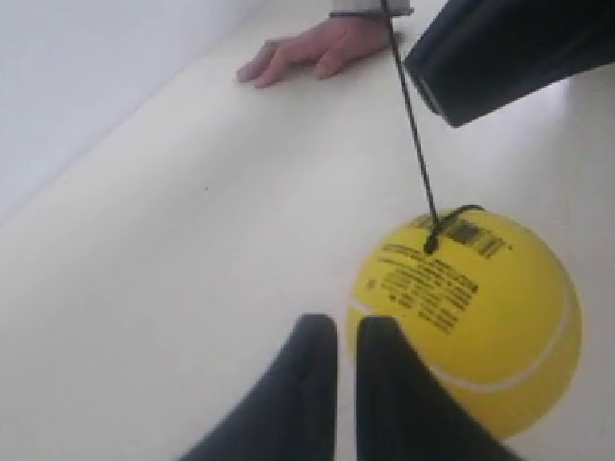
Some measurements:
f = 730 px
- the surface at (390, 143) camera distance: 59.5 centimeters
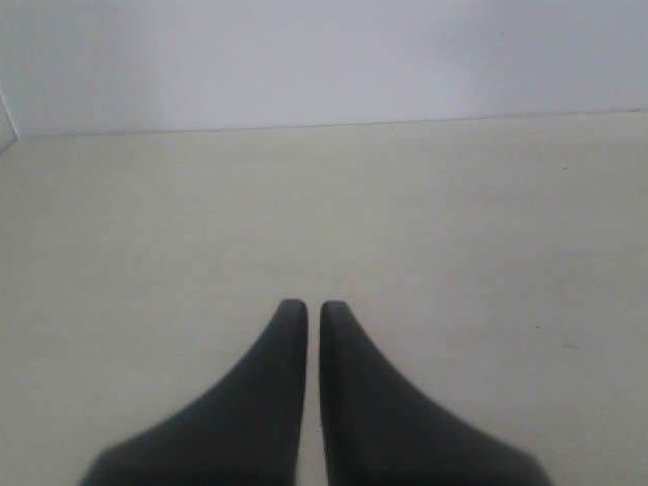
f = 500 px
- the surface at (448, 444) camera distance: 6.2 centimeters
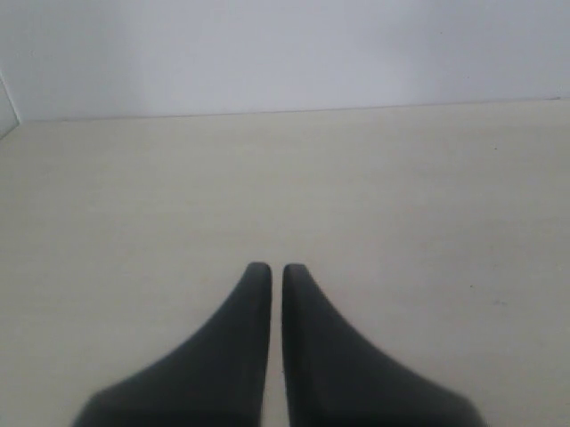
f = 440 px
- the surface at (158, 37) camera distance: 58.2 centimeters
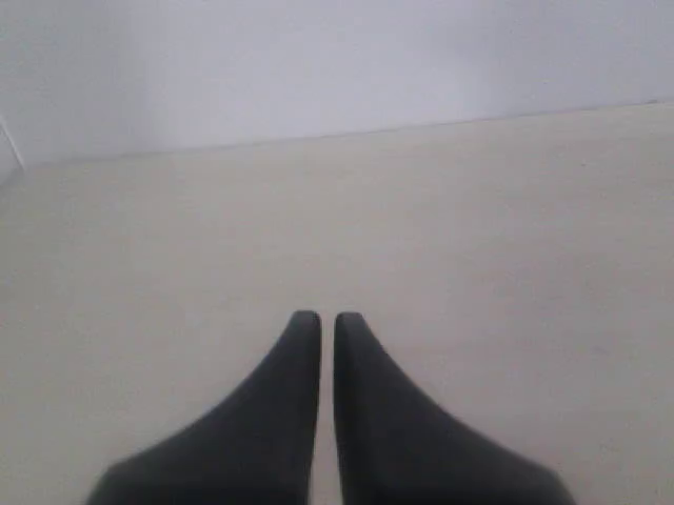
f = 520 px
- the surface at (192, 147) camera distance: 65.5 centimeters
